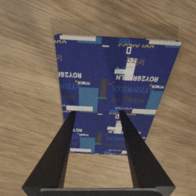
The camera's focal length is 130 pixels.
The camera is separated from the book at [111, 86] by 17.4 cm.
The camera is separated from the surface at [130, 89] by 17.5 cm.
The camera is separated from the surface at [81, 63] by 15.7 cm.
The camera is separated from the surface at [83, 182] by 33.4 cm.
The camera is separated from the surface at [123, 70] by 16.2 cm.
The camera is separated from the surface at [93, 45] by 14.6 cm.
